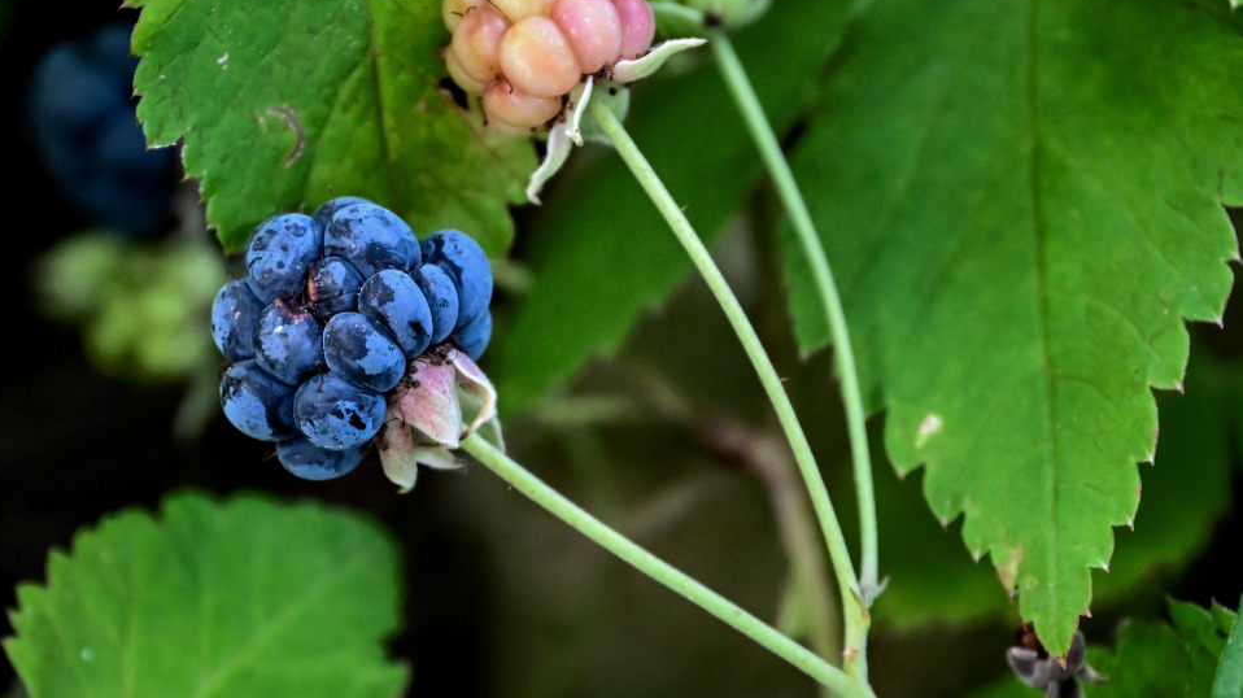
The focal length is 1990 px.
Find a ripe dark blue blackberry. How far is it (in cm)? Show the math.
Location: (340, 326)
Opposite edges: (231, 422), (453, 230)
Span in the image = √((453 − 231)² + (422 − 230)²) = 294 px
Actual span ≈ 1.4 cm
Distance from the camera = focal length × actual span / span in the image = 1990 × 1.4 / 294 = 9.5 cm
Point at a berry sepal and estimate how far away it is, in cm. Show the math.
Location: (600, 94)
Opposite edges: (524, 188), (706, 39)
Span in the image = √((706 − 524)² + (188 − 39)²) = 235 px
Actual span ≈ 1.2 cm
Distance from the camera = focal length × actual span / span in the image = 1990 × 1.2 / 235 = 10.2 cm
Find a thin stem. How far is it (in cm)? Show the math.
Location: (767, 378)
Opposite edges: (598, 103), (863, 662)
Span in the image = √((863 − 598)² + (662 − 103)²) = 619 px
Actual span ≈ 3.2 cm
Distance from the camera = focal length × actual span / span in the image = 1990 × 3.2 / 619 = 10.3 cm
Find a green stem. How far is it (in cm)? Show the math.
Location: (825, 300)
Opposite edges: (728, 35), (873, 594)
Span in the image = √((873 − 728)² + (594 − 35)²) = 577 px
Actual span ≈ 3.3 cm
Distance from the camera = focal length × actual span / span in the image = 1990 × 3.3 / 577 = 11.4 cm
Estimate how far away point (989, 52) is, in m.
0.121
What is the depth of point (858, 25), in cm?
12.7
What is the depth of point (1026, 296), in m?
0.114
